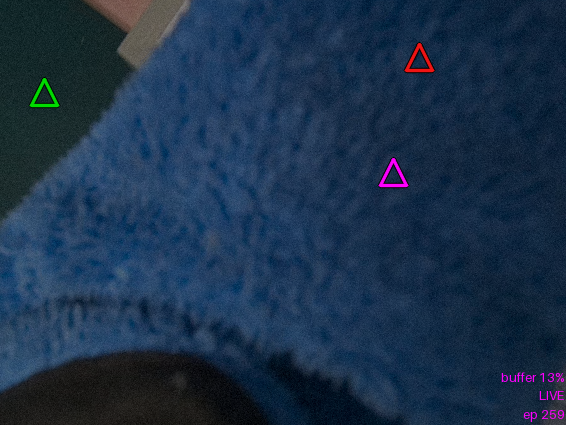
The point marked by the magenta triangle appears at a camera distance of 2.2 inches.
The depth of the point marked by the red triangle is 2.3 inches.
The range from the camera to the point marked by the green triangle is 11.2 inches.
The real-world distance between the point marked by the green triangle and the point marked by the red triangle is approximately 11.7 inches.
